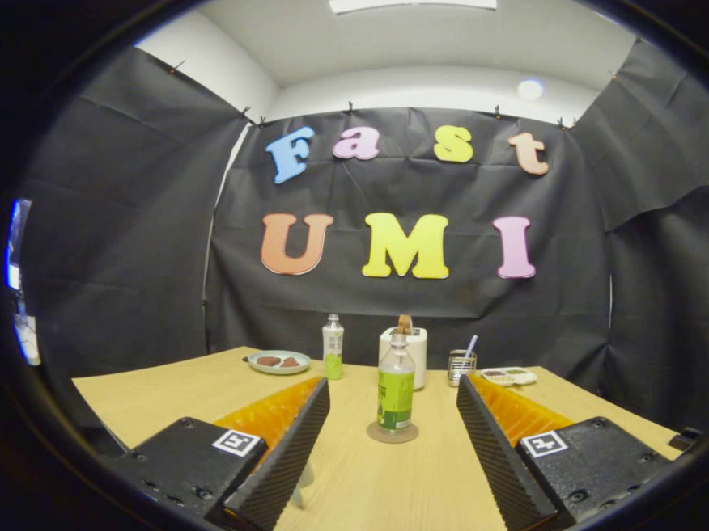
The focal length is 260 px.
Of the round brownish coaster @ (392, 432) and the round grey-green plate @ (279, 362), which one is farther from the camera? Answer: the round grey-green plate
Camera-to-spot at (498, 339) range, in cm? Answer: 79.9 centimeters
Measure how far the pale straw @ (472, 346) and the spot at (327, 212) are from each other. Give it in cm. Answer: 79.9 centimeters
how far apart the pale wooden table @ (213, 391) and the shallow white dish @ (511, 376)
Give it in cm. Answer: 79.4 centimeters
